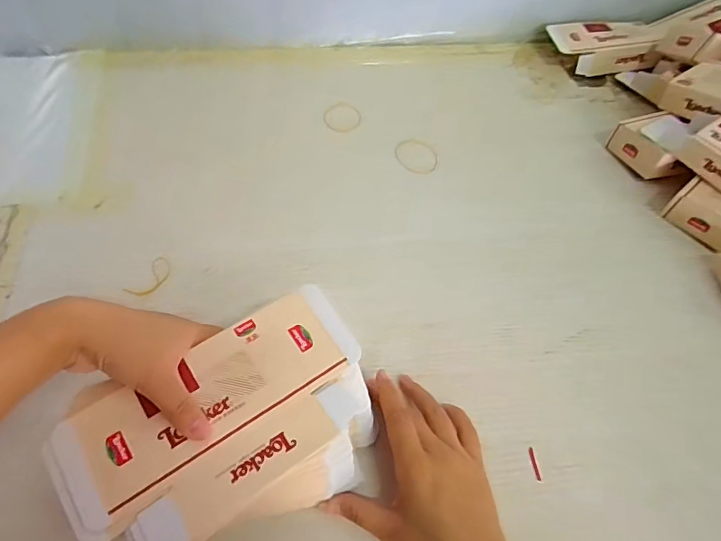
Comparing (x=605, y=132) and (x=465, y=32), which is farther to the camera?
(x=465, y=32)

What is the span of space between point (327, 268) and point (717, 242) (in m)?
0.407

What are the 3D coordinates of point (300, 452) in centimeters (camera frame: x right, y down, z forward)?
(-3.8, 11.4, 27.3)

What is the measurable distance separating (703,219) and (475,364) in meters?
0.307

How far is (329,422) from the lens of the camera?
0.284 m

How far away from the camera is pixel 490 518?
30.4 centimetres

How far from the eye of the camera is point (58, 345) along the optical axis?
0.763 feet

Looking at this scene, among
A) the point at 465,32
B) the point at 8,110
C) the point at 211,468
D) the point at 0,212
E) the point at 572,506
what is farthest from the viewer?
the point at 465,32

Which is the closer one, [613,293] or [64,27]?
[613,293]

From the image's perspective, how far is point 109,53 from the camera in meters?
0.566

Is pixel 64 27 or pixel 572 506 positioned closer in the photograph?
pixel 572 506

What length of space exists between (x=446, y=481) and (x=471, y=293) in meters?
0.193

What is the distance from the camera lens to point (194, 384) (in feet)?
0.908

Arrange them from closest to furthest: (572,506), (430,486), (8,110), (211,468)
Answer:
(211,468) < (430,486) < (572,506) < (8,110)

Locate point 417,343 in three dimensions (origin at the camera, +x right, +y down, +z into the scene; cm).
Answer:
(4.9, 6.6, 40.4)

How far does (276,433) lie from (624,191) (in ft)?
1.577

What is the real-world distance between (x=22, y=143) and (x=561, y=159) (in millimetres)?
616

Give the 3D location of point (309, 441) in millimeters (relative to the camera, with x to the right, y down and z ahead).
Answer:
(-33, 108, 277)

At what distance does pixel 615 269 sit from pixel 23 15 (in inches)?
29.31

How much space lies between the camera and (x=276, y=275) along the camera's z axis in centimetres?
42.5

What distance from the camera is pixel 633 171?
56.1cm

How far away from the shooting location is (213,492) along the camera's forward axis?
251 mm

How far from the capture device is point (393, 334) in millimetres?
410
